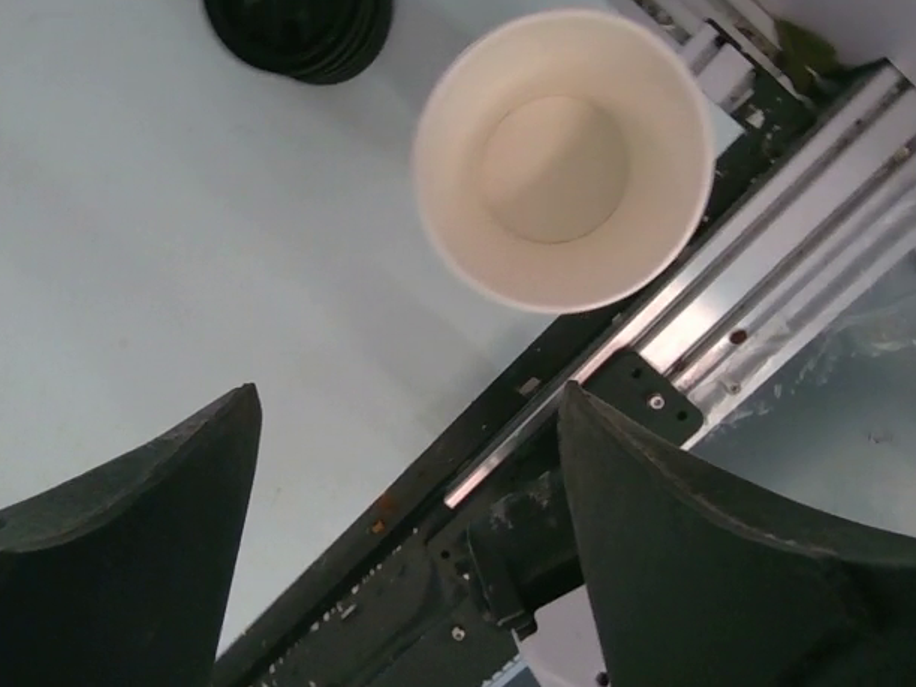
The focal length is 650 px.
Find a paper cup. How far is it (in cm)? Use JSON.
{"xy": [565, 129], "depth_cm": 26.3}
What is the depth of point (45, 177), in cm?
44.8
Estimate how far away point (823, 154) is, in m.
0.384
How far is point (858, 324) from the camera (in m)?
0.393
